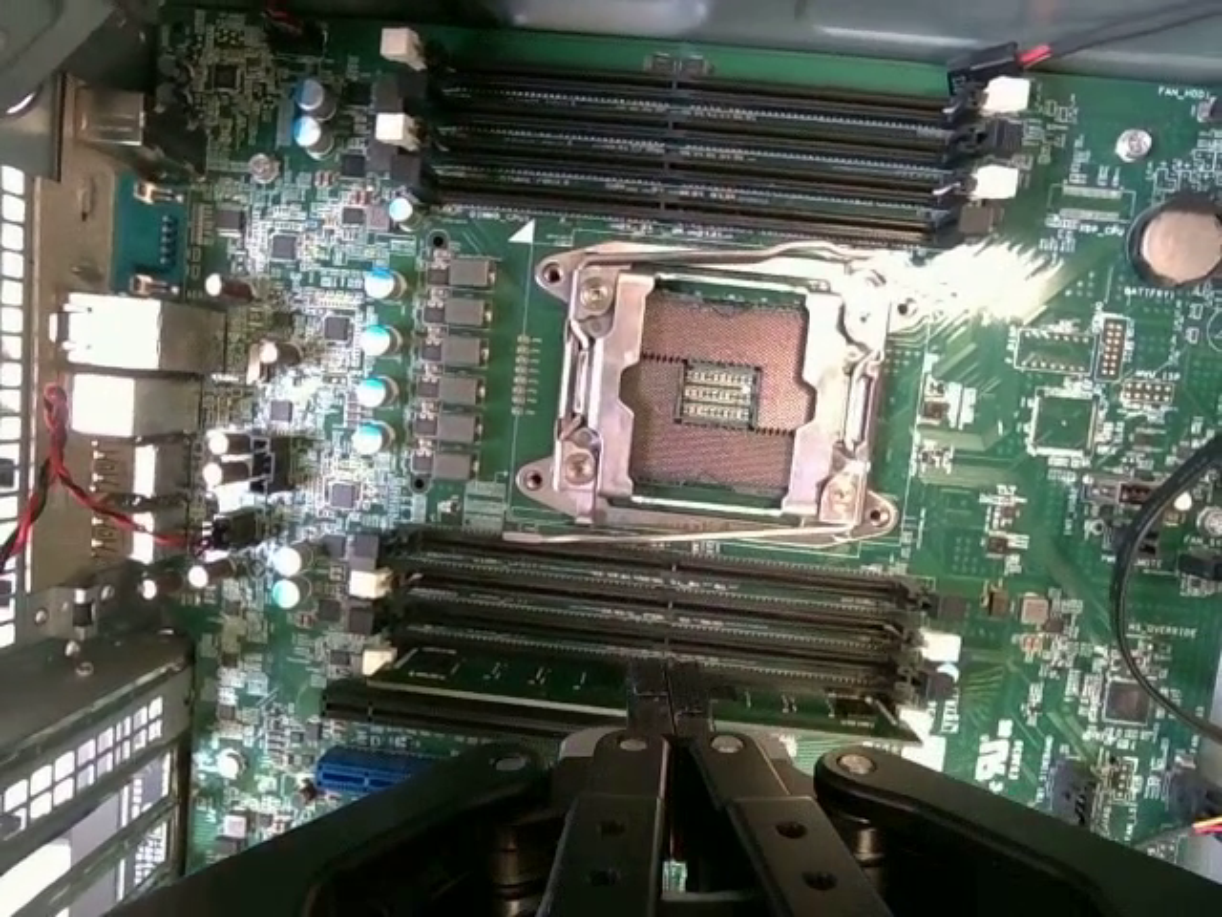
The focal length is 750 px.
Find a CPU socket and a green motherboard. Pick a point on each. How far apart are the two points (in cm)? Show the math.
CPU socket: at (718, 386), depth ~ 20.1 cm
Green motherboard: at (1051, 381), depth ~ 19.6 cm
Gap across the image ~ 8.7 cm
Depth gap = 20.1 - 19.6 = 0.5 cm
Straight-line distance = sqrt(gap across the image**2 + depth gap**2) = sqrt(8.7**2 + 0.5**2) = 8.7 cm
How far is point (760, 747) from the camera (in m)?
0.111
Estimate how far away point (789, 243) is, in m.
0.192
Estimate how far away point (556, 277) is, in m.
0.204
